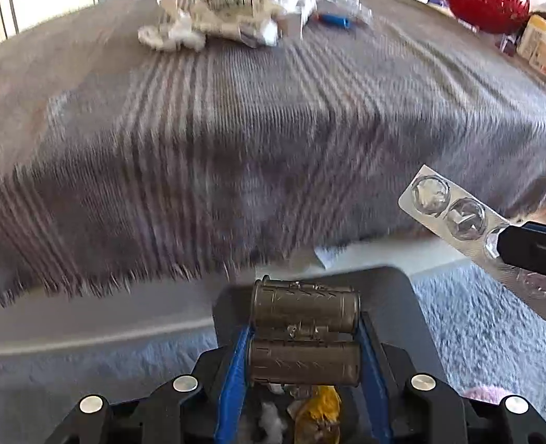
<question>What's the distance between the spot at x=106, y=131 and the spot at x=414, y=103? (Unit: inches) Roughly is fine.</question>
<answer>About 8 inches</answer>
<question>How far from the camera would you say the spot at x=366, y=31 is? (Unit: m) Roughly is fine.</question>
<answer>About 0.32 metres</answer>
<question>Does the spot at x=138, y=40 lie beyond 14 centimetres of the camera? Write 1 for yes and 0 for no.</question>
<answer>1</answer>
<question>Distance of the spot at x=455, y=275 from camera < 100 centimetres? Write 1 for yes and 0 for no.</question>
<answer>1</answer>
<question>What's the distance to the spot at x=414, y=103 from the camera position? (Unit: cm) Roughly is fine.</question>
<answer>About 21 centimetres</answer>
